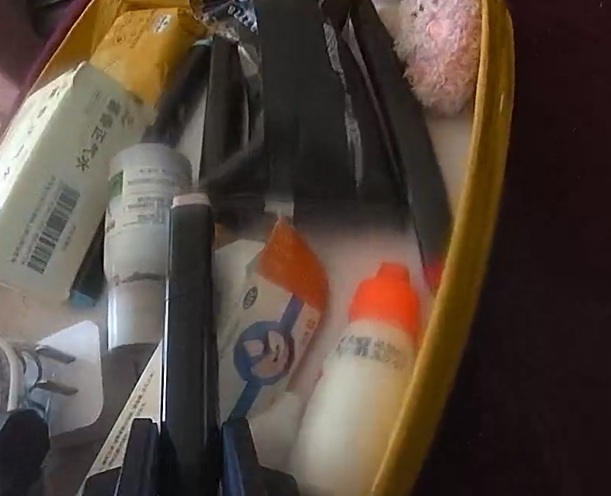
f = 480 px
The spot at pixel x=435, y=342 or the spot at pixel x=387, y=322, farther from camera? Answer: spot at pixel x=387, y=322
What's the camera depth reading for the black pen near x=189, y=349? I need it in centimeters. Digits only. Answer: 12.3
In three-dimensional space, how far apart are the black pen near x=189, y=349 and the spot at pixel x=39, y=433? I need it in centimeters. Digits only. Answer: 5.5
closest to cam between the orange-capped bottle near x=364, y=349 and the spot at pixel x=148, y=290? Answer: orange-capped bottle near x=364, y=349
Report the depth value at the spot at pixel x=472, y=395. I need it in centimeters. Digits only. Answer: 13.2
